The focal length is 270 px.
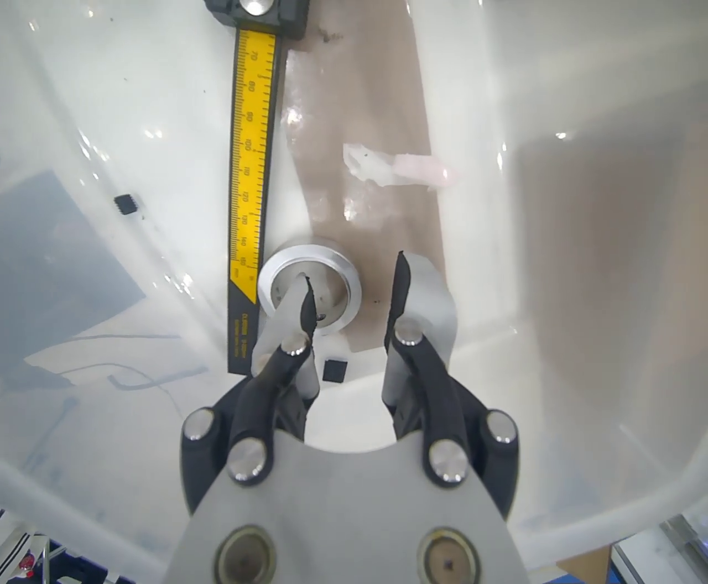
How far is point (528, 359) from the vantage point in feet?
0.55

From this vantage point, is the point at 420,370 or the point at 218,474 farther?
the point at 420,370

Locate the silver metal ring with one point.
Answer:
[339,265]

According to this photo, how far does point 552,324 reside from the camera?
0.13 metres

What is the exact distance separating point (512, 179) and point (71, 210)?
20.5 cm

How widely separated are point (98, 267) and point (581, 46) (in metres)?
0.24

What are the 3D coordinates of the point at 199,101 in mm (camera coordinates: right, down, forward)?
(-60, -71, 100)

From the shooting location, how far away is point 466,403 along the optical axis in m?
0.07

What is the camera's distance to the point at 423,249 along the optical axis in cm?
13.2

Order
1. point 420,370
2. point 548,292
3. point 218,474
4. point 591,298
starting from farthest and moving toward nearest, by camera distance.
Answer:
point 548,292 > point 591,298 > point 420,370 > point 218,474

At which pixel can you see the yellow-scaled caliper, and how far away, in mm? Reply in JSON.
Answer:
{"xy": [248, 165], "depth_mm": 104}

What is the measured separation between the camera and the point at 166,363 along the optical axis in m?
0.16

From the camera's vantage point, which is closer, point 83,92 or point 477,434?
point 477,434

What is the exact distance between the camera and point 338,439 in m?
0.20

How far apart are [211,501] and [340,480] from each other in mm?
27

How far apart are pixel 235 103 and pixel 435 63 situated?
78mm

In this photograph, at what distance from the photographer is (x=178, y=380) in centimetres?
16.3

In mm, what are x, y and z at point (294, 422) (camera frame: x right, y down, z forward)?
(-18, 42, 78)

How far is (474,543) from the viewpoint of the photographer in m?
0.04
